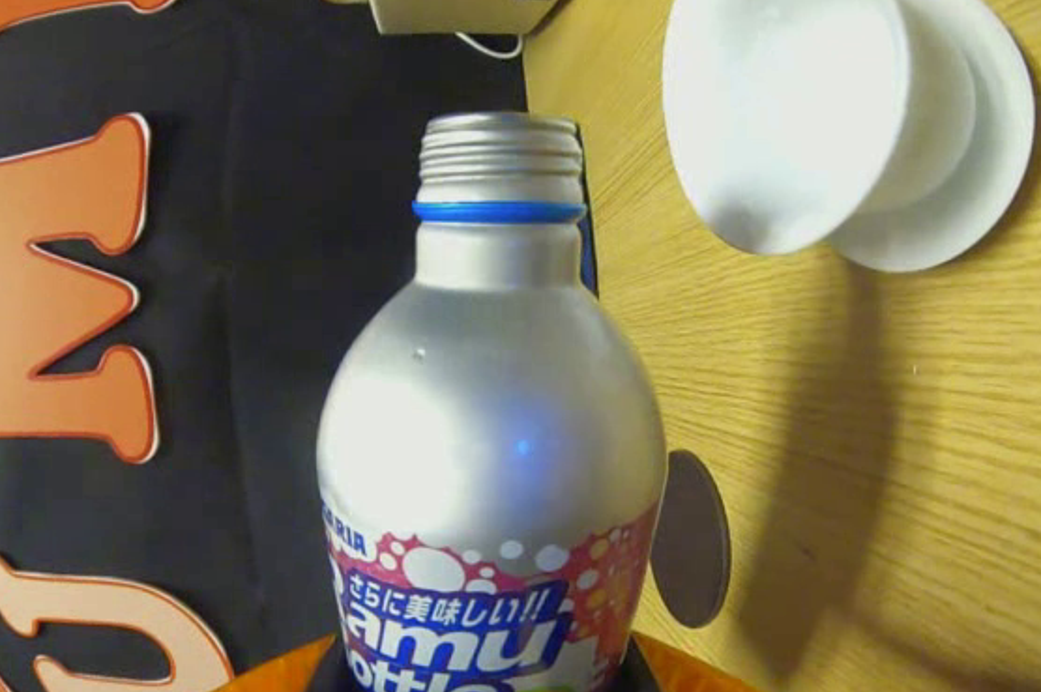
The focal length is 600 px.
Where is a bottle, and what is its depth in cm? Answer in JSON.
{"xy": [493, 425], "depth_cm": 8.1}
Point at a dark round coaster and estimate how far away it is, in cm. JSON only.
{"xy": [691, 522], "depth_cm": 26.1}
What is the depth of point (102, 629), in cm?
54.4
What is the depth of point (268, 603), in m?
0.557
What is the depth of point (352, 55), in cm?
48.9
